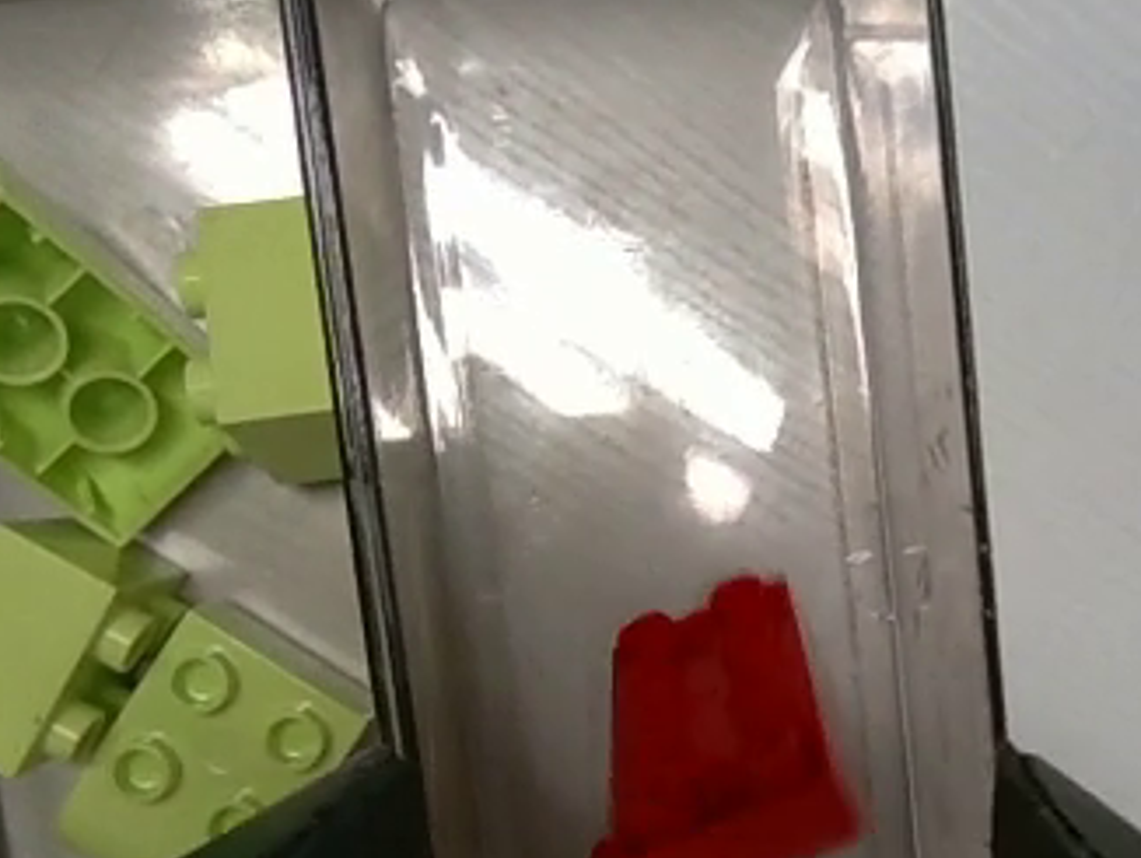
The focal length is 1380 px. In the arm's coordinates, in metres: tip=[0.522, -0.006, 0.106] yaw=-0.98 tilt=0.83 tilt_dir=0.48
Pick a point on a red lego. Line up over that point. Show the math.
Red lego: at (701, 831)
Spot straight below the gripper: (671, 712)
Offset right in the picture: about 0.004 m
Offset up in the picture: about -0.019 m
Picture right, in the arm's axes = (cos(yaw), sin(yaw)) = (cos(-0.98), sin(-0.98)) = (0.557, -0.830)
Picture up, in the arm's axes = (-sin(yaw), cos(yaw)) = (0.830, 0.557)
Move = offset right * picture right + offset up * picture up = 0.004 * (0.557, -0.830) + (-0.019) * (0.830, 0.557) = (-0.014, -0.014) m
Goal = tip + move = (0.522, -0.006) + (-0.014, -0.014) = (0.508, -0.020) m
Distance to move = sqrt((-0.014)^2 + (-0.014)^2) = 0.01980 m
Lined up before moving (within 0.02 m)? 0.01980 < 0.02, so yes
